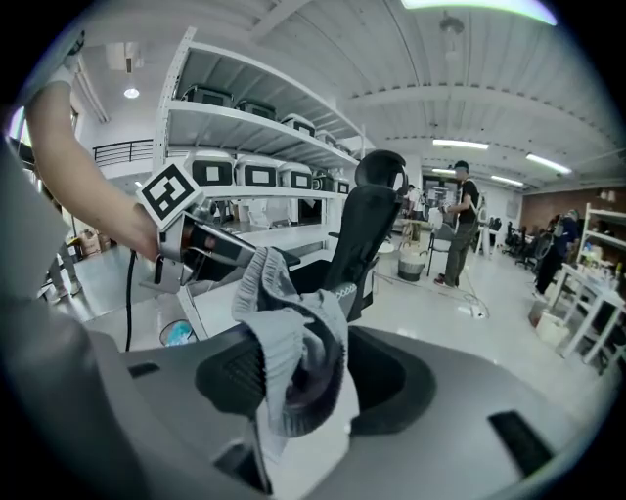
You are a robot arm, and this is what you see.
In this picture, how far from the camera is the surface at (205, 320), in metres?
0.902 m
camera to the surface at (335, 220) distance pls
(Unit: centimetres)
231.1 cm
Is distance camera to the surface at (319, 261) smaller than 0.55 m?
no
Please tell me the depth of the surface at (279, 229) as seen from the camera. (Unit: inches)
65.2 in
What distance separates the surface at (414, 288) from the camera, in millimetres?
1639 mm
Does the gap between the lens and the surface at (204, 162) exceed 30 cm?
yes
